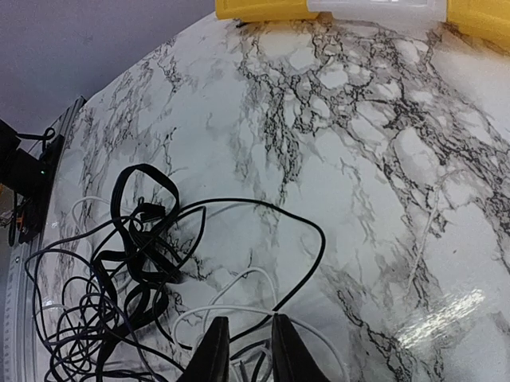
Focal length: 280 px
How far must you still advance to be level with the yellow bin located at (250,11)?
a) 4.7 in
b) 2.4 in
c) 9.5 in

c)

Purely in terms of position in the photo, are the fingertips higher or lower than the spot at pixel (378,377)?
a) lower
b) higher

b)

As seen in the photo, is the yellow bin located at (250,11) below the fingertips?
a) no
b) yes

a)

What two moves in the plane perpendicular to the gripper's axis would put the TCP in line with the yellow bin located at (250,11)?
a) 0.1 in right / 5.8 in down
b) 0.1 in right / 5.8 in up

b)

